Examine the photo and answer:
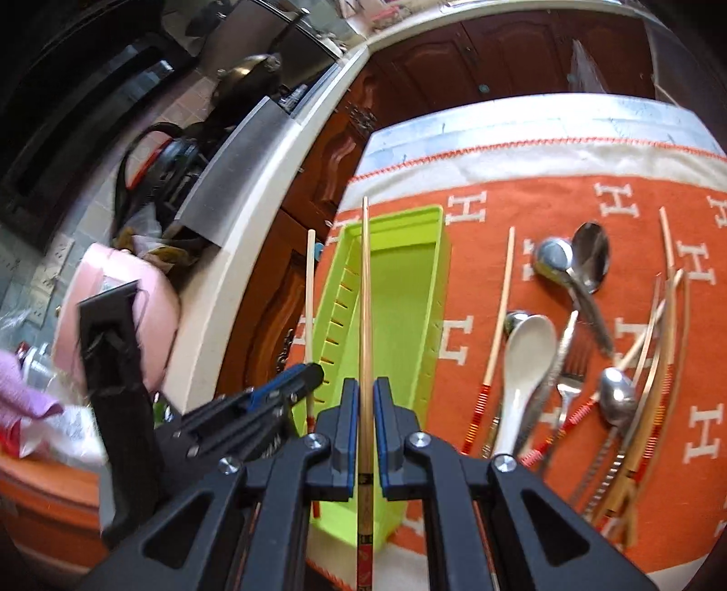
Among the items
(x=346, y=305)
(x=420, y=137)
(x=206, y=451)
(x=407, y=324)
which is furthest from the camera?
(x=420, y=137)

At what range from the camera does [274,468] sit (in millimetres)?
66

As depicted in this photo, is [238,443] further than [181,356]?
No

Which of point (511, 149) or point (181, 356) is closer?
point (511, 149)

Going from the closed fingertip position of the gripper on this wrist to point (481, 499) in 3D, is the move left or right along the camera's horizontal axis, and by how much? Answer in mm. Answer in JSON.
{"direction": "right", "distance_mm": 33}

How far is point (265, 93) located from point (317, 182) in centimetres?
42.2

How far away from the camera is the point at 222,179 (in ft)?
1.213

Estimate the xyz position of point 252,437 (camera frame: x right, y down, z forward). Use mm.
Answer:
(-55, 60, 118)

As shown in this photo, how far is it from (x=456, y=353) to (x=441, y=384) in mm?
30

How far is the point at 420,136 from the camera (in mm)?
383

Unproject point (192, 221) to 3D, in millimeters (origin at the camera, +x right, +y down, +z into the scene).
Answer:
(-251, -134, 334)

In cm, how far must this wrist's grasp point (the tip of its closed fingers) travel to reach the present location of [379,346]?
14.1

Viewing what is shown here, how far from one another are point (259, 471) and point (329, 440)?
24 mm

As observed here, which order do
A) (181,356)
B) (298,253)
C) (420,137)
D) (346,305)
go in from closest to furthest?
(346,305), (181,356), (420,137), (298,253)

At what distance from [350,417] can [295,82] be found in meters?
1.068

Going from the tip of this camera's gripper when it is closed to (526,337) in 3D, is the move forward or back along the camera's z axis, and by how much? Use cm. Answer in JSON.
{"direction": "forward", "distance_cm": 4.8}

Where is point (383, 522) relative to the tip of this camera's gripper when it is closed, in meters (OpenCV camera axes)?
(0.012, 0.113, 0.029)

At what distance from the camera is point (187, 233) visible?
0.378m

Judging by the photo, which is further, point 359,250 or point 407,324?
point 359,250

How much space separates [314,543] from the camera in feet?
0.699

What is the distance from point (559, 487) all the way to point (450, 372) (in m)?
0.135

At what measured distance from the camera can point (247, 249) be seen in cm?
36.0

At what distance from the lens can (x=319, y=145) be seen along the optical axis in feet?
1.629

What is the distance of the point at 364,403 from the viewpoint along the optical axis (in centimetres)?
11.6

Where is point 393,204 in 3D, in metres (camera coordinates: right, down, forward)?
(0.038, -0.141, 0.342)

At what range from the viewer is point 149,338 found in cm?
31.4

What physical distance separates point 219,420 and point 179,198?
1.549ft
